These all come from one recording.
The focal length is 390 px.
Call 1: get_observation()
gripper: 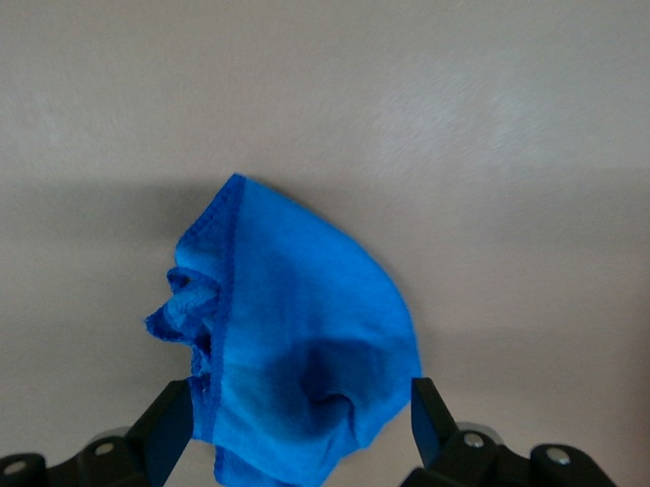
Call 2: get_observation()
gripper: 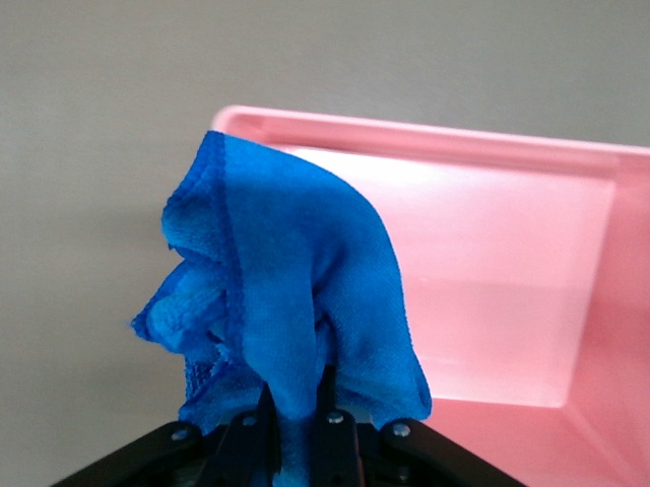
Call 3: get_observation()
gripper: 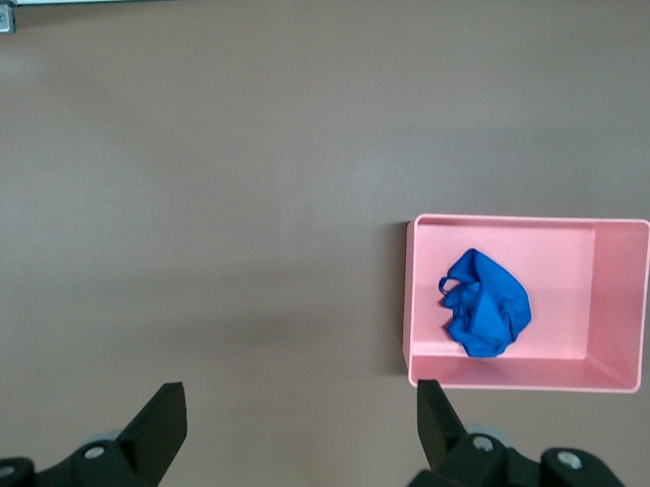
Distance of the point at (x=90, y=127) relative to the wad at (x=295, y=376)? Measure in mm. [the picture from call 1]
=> 159
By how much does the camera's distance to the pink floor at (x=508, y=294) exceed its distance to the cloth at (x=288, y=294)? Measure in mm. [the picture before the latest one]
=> 209
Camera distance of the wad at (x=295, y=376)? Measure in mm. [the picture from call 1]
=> 183
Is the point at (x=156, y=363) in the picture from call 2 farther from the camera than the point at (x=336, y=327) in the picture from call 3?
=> Nope.
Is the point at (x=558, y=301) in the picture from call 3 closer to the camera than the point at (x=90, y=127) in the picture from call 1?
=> Nope.
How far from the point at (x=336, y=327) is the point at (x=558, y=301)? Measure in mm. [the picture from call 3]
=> 363
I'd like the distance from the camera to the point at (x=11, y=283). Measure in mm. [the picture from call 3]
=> 652
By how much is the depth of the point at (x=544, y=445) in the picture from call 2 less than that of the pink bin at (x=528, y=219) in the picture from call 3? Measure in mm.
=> 218
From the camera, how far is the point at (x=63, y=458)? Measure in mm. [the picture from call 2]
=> 381
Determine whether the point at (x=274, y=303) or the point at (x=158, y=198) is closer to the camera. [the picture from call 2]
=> point at (x=274, y=303)
